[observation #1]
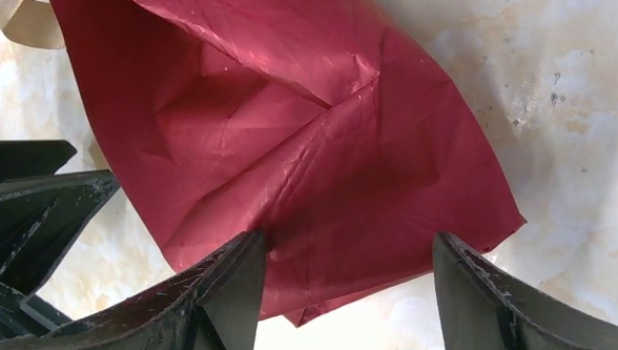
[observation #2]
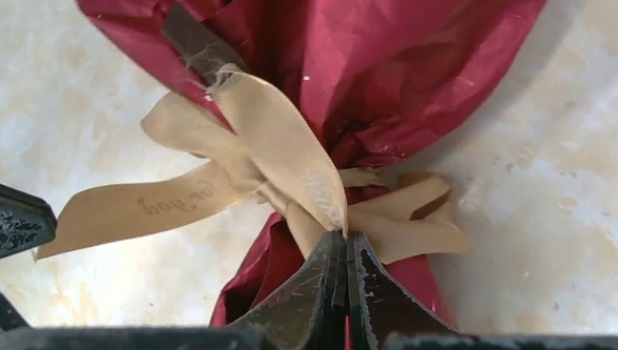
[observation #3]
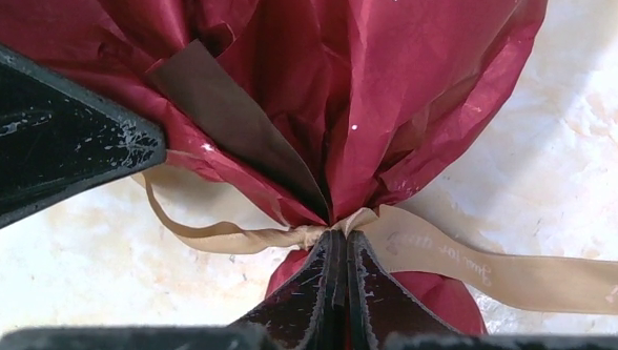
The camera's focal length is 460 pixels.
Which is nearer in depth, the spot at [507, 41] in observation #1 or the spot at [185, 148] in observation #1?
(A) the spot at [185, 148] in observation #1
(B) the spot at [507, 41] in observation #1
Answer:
(B)
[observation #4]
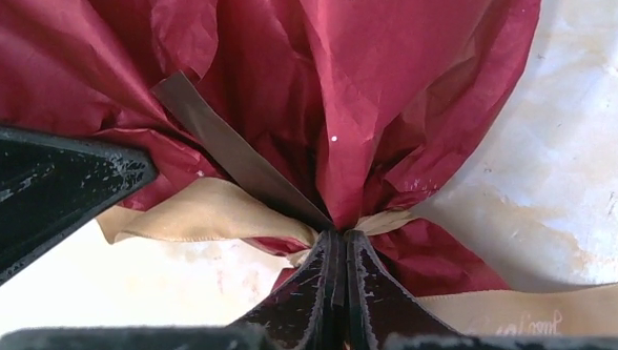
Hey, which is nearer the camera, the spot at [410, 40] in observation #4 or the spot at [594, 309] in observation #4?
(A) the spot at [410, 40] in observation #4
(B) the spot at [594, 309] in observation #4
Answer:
(A)
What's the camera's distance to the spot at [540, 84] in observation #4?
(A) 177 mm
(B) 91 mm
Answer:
(A)
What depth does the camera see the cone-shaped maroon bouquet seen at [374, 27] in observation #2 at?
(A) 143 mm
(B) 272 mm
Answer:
(A)
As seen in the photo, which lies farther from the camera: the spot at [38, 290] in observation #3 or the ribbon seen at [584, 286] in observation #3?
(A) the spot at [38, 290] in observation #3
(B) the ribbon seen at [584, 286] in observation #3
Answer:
(A)
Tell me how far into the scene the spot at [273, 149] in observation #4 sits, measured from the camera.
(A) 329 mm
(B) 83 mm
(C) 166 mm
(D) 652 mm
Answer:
(C)
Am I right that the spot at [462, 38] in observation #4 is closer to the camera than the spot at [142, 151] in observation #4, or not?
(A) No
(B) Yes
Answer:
(B)
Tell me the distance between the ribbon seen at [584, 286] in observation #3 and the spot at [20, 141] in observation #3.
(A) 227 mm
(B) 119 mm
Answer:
(A)
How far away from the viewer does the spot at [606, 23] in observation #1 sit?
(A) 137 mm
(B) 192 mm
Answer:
(A)
